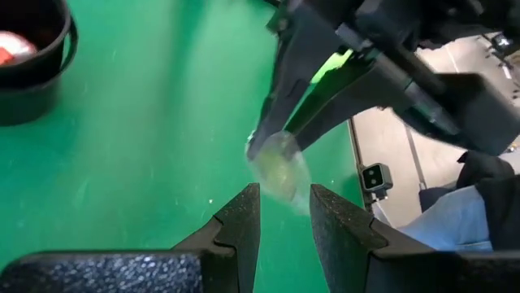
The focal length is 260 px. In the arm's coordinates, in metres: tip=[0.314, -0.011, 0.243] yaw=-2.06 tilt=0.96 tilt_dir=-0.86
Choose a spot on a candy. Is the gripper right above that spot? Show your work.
Candy: at (279, 166)
Where the gripper would land: (171, 262)
Offset right in the image ~ 0.003 m
Offset up in the image ~ 0.018 m
Image right, in the arm's axes = (cos(yaw), sin(yaw)) = (cos(-2.06), sin(-2.06)) = (-0.470, -0.883)
Image up, in the arm's axes = (-sin(yaw), cos(yaw)) = (0.883, -0.470)
Move = offset right * image right + offset up * image up = 0.003 * (-0.470, -0.883) + 0.018 * (0.883, -0.470) = (0.014, -0.011) m
New position = tip + move = (0.314, -0.011) + (0.014, -0.011) = (0.328, -0.022) m
Length of the move = sqrt(0.014**2 + (-0.011)**2) = 0.018 m
Lined up (within 0.02 m)? 0.018 < 0.02, so yes
